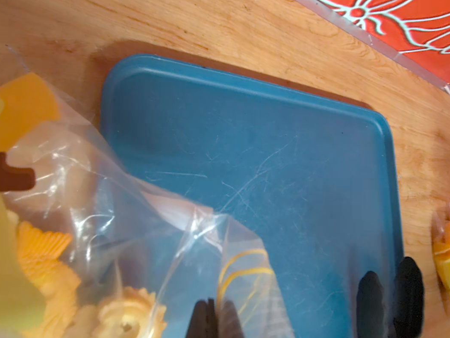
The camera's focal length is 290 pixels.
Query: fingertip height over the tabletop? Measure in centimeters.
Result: 12.0
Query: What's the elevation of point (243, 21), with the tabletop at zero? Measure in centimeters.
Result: 0.0
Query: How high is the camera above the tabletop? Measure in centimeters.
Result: 20.5
